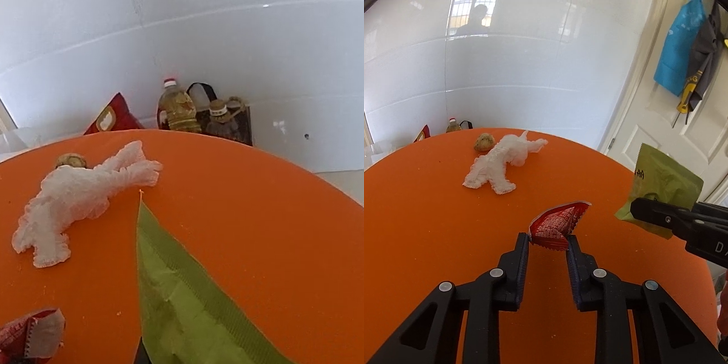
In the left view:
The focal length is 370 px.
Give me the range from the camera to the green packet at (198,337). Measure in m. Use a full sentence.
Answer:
The green packet at (198,337) appears at a camera distance of 0.082 m.
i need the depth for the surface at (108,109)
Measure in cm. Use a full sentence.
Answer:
The surface at (108,109) lies at roughly 100.1 cm from the camera.
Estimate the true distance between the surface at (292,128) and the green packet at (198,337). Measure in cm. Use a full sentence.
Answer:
distance from the surface at (292,128) to the green packet at (198,337) is roughly 104.8 cm
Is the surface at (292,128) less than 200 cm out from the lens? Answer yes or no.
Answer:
Yes.
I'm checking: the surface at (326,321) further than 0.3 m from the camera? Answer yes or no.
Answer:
No.
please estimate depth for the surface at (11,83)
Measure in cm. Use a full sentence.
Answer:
The distance between the lens and the surface at (11,83) is 104.7 cm.
